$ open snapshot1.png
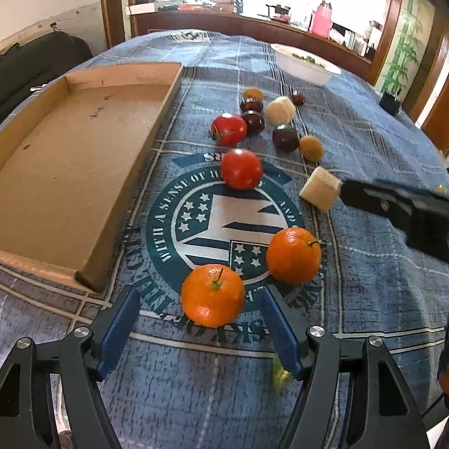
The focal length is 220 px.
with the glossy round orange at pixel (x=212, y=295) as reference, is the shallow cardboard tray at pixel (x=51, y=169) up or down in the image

Up

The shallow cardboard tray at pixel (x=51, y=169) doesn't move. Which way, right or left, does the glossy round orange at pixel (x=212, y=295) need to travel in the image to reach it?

Left

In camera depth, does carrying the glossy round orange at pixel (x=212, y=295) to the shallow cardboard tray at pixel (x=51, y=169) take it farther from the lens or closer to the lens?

Farther

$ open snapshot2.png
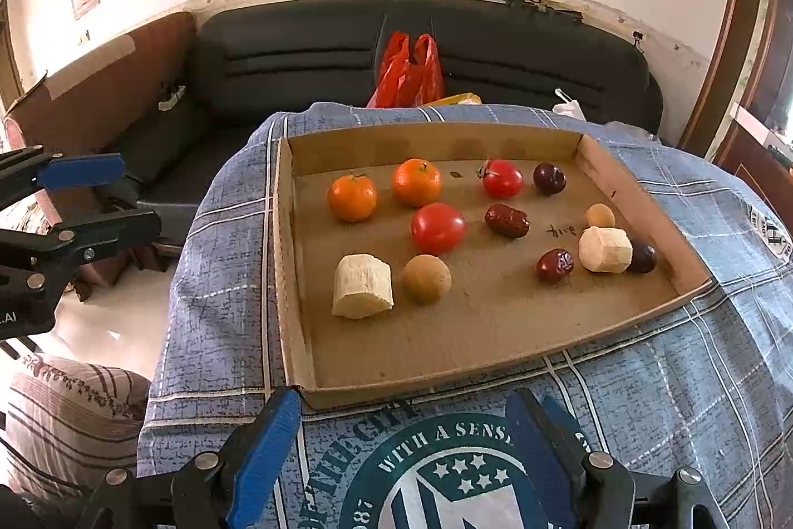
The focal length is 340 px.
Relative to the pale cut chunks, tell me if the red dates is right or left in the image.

Right

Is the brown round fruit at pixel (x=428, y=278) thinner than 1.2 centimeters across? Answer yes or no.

No

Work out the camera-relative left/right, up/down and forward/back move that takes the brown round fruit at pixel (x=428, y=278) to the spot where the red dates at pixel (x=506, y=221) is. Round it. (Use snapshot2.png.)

Right: 6 centimeters, then up: 4 centimeters, then forward: 4 centimeters

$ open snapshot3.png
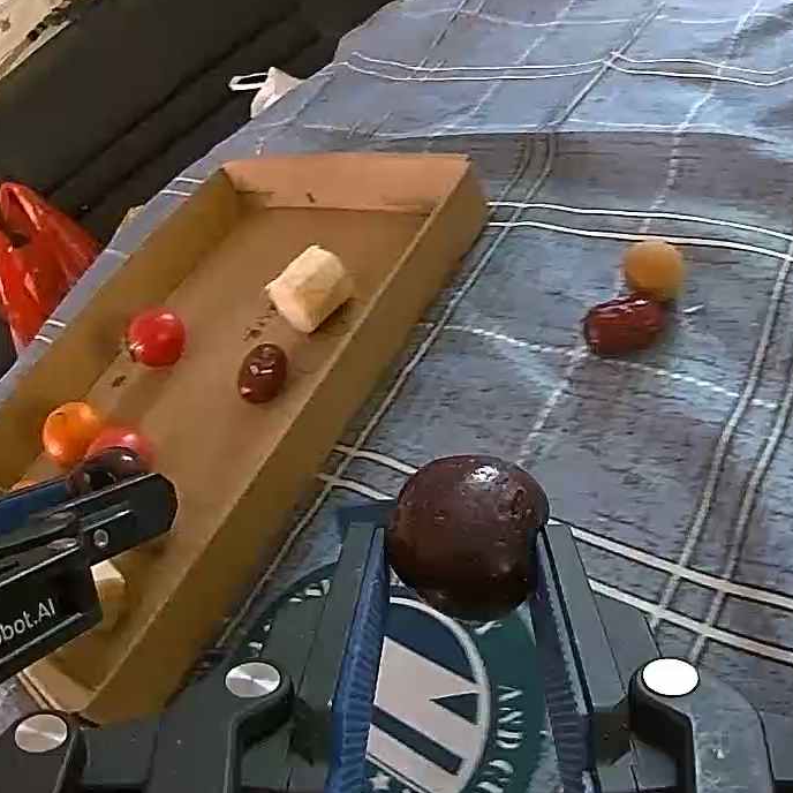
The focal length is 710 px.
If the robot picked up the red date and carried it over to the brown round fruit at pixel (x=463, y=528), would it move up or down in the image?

Down

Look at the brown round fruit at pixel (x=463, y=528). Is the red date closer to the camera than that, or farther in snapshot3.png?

Farther

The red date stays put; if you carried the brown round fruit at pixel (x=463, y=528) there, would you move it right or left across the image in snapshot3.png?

Right

